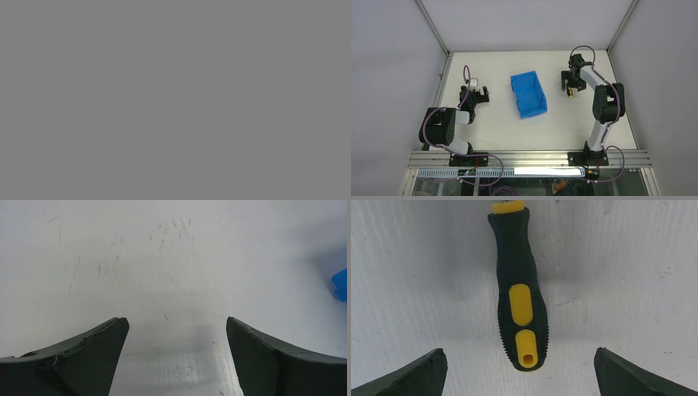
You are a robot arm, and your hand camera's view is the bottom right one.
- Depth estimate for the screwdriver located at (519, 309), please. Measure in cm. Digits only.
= 15.1
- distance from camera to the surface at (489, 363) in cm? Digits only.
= 20.1
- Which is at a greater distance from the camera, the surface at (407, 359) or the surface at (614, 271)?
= surface at (407, 359)
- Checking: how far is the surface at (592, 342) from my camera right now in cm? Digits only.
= 20.3
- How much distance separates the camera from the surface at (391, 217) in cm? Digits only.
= 15.2
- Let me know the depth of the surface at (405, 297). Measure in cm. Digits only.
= 17.4
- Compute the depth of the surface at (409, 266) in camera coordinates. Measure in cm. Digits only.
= 16.5
